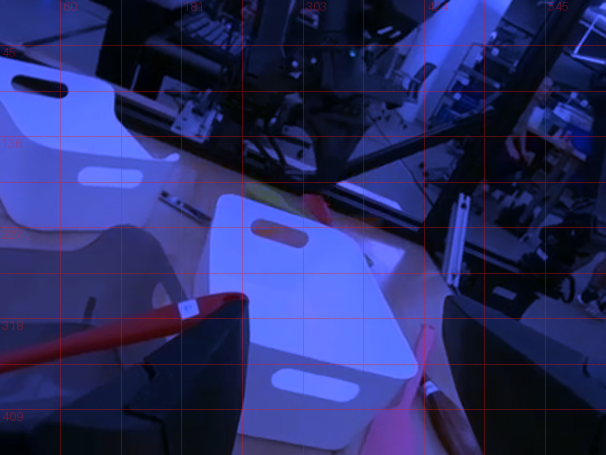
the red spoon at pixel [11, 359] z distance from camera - 23.4 cm
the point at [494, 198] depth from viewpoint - 553.8 cm
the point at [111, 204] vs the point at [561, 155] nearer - The point at [111, 204]
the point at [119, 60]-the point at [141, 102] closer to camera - The point at [141, 102]
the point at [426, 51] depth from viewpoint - 466.4 cm
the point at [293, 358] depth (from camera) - 28.2 cm
